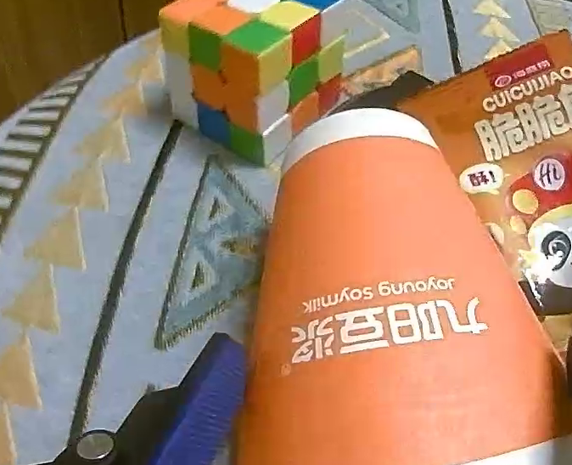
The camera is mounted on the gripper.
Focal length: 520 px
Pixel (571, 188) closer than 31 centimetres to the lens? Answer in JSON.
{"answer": true}
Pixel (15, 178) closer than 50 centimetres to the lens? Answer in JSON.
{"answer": true}
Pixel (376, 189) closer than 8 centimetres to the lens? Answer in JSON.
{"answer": false}
